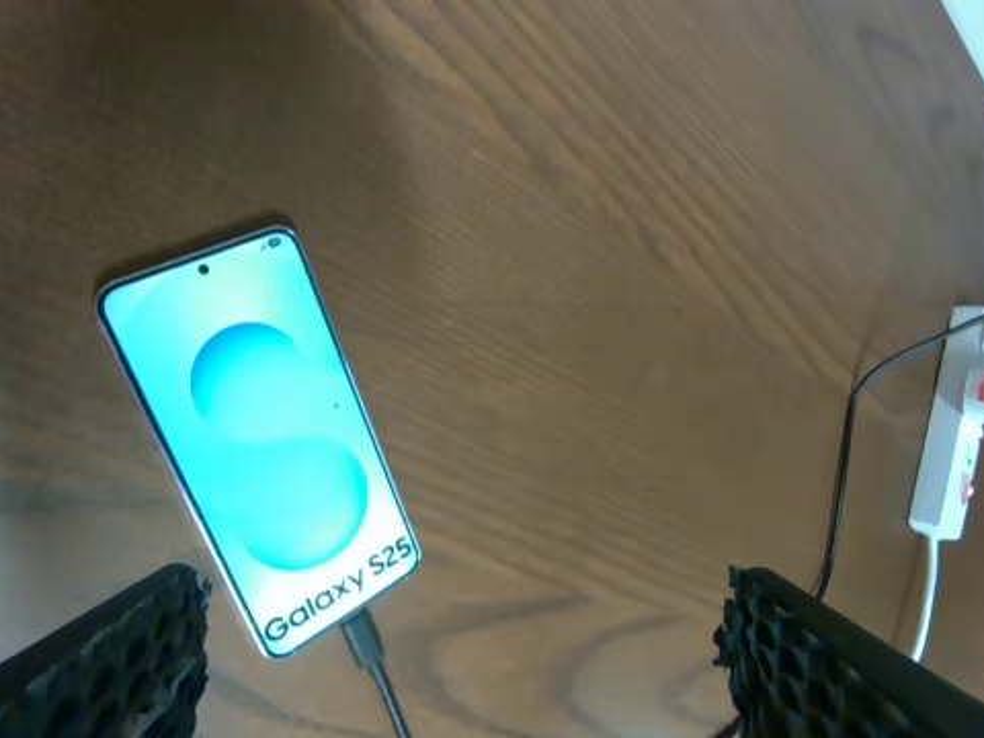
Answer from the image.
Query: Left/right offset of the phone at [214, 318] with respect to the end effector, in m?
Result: left 0.082
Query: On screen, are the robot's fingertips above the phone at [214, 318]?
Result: no
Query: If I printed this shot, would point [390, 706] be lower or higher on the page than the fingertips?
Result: lower
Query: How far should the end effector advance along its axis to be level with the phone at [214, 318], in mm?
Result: 134
